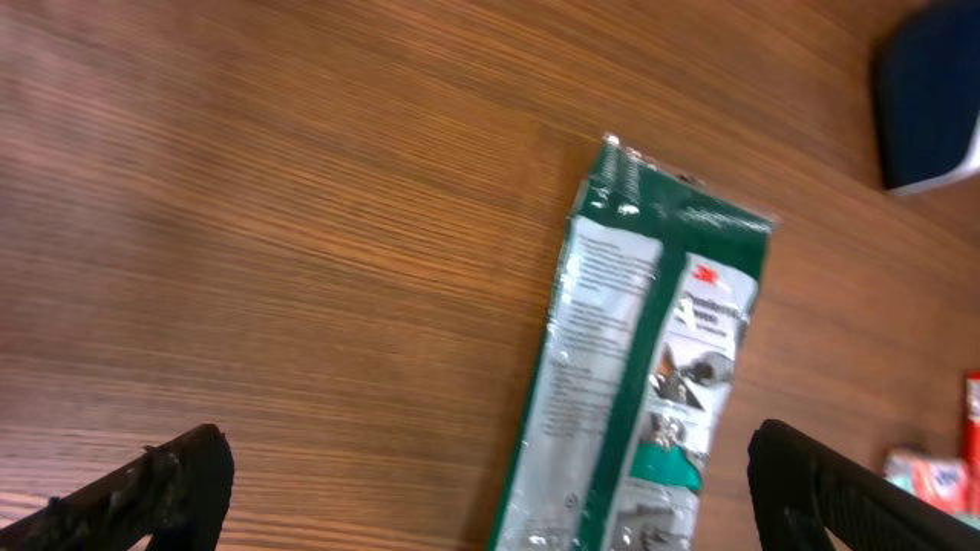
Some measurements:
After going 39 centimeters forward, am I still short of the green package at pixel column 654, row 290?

no

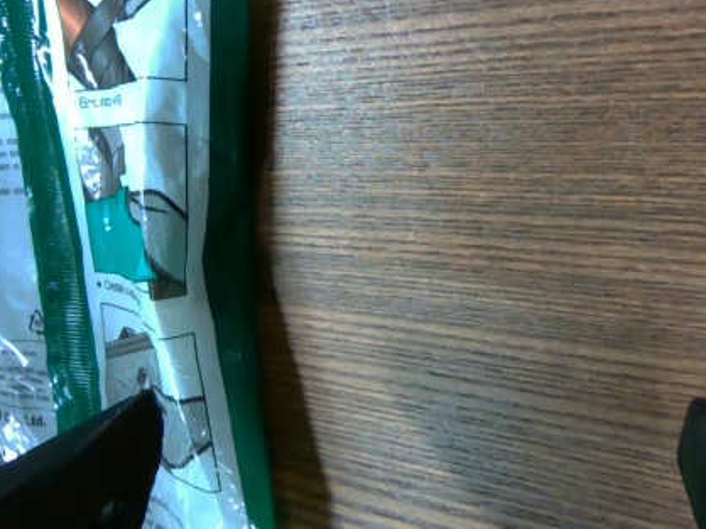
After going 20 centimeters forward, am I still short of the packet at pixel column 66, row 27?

no

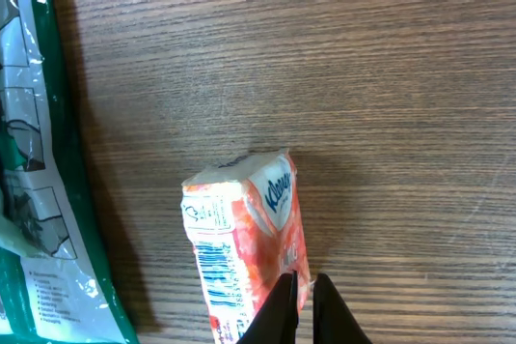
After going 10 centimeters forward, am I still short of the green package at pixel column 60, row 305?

no

